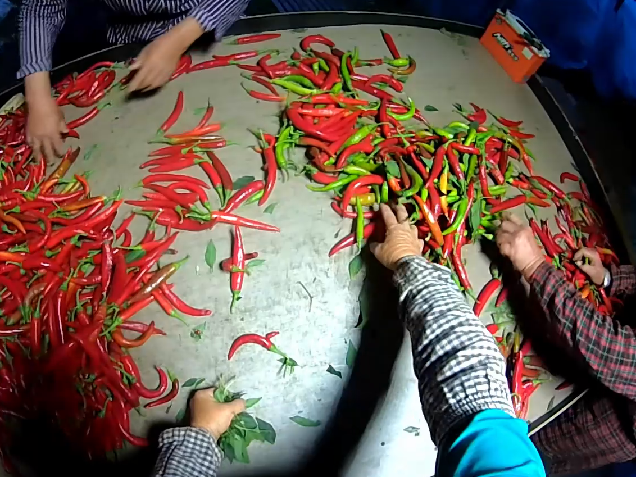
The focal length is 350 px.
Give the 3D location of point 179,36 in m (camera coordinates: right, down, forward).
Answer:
(-0.259, -0.426, 0.581)

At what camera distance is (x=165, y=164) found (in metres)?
0.650

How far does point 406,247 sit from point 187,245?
1.263 feet

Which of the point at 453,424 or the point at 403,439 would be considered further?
the point at 403,439

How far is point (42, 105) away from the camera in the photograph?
49.7cm

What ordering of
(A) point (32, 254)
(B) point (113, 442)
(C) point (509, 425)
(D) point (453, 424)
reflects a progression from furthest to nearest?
(A) point (32, 254), (B) point (113, 442), (D) point (453, 424), (C) point (509, 425)

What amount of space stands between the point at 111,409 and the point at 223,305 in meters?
0.269

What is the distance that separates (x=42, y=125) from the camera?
517 mm

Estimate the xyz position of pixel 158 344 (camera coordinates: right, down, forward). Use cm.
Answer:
(-27.4, 18.3, 53.3)

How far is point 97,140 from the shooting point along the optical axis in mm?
663

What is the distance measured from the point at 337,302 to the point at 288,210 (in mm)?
195

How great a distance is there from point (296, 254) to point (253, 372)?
0.225 metres

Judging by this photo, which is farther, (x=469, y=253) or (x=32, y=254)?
(x=469, y=253)

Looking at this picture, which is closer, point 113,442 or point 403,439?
point 113,442

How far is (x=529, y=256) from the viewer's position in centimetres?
57.3

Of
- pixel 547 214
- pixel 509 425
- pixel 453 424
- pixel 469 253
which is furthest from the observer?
pixel 547 214

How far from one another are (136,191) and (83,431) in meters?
0.472

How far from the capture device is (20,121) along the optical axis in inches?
23.35

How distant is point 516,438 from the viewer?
223 mm

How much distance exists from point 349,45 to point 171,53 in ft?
1.656

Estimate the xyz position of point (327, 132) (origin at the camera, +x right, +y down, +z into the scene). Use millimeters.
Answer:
(26, -225, 710)

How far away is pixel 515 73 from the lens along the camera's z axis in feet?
3.108

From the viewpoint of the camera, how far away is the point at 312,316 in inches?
23.47
